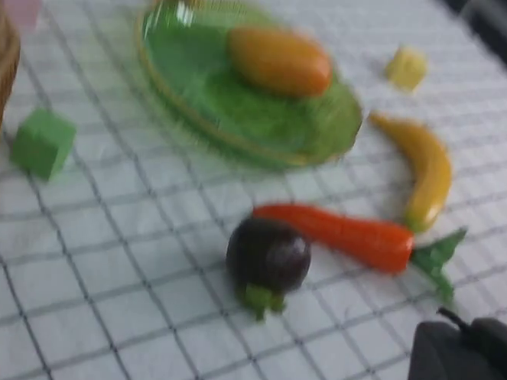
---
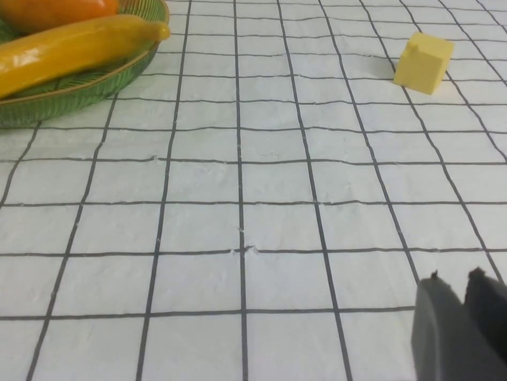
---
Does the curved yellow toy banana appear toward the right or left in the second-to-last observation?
right
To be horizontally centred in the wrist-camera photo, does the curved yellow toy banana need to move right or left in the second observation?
right
